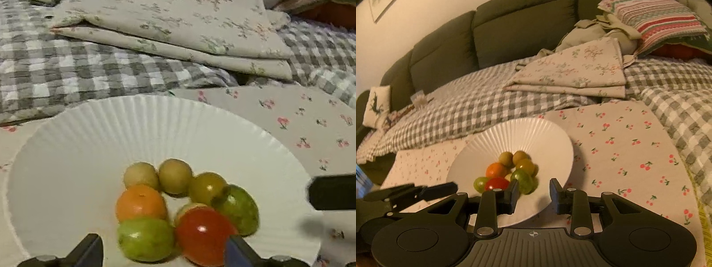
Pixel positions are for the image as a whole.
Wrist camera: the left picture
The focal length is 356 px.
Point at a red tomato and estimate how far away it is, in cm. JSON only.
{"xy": [203, 236], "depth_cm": 19.6}
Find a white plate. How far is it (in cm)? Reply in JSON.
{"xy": [83, 147], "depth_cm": 27.1}
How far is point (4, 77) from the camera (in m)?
0.320
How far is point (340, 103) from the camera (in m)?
0.385
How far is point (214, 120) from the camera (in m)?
0.307
